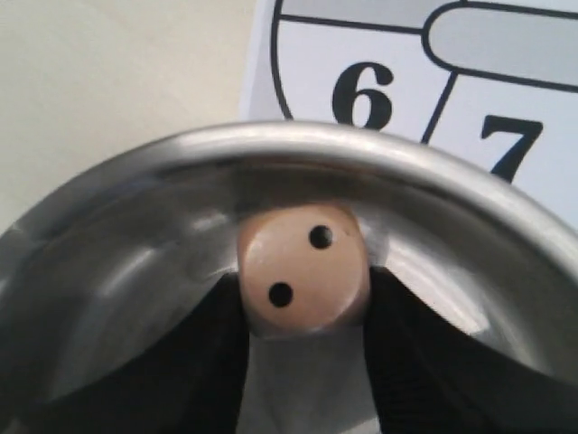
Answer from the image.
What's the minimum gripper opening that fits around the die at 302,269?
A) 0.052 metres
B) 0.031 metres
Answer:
B) 0.031 metres
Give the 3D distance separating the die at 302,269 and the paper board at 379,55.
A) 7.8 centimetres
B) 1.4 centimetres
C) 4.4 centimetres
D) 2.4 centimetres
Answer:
A) 7.8 centimetres
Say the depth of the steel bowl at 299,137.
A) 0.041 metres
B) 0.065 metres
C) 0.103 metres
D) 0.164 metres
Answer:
C) 0.103 metres
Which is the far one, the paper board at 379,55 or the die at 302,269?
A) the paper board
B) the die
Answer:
A) the paper board
